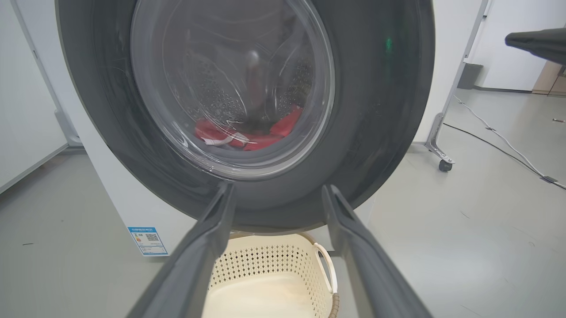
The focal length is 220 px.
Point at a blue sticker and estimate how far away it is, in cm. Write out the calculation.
Location: (149, 240)
Edge pixels: (138, 246), (158, 235)
Size in pixels = sqrt((158 - 138)^2 + (246 - 235)^2) = 23 px
Real size ≈ 5.6 cm
Depth = focal length * real size / size in pixels = 220 * 5.6 / 23 = 53.6 cm
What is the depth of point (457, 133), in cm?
138.6
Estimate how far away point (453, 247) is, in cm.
60.7
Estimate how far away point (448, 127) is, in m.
1.44
